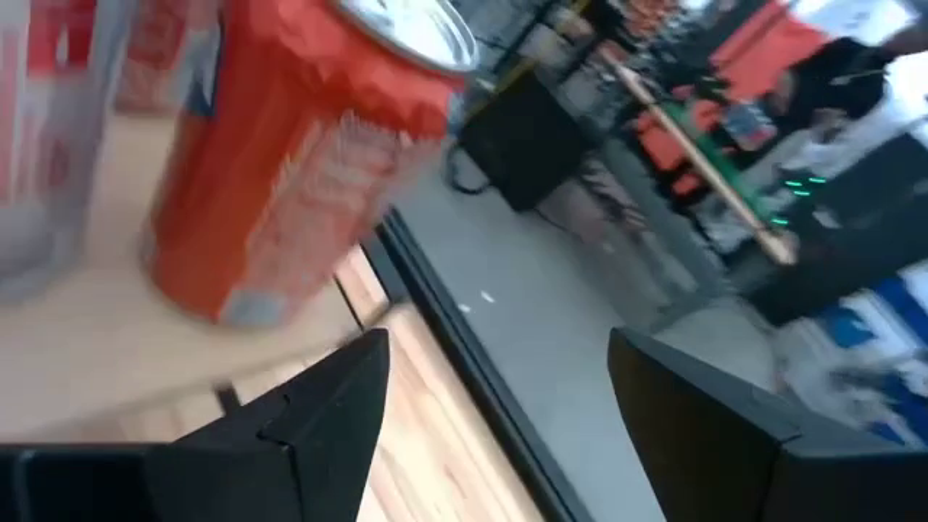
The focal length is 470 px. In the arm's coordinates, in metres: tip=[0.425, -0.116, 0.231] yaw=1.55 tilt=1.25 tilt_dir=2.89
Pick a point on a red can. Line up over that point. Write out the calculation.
Red can: at (290, 173)
Where the gripper would land: (333, 475)
Error right in the image ≈ -0.058 m
Error up in the image ≈ 0.038 m
Image right, in the arm's axes = (cos(yaw), sin(yaw)) = (cos(1.55), sin(1.55)) = (0.021, 1.000)
Image up, in the arm's axes = (-sin(yaw), cos(yaw)) = (-1.000, 0.021)
Move = error right × image right + error up × image up = -0.058 × (0.021, 1.000) + 0.038 × (-1.000, 0.021) = (-0.039, -0.057) m
Target = tip + move = (0.425, -0.116) + (-0.039, -0.057) = (0.386, -0.173) m
Distance to move = √((-0.039)² + (-0.057)²) = 0.069 m
Lined up before the move (within 0.02 m)? 0.069 ≥ 0.02, so no
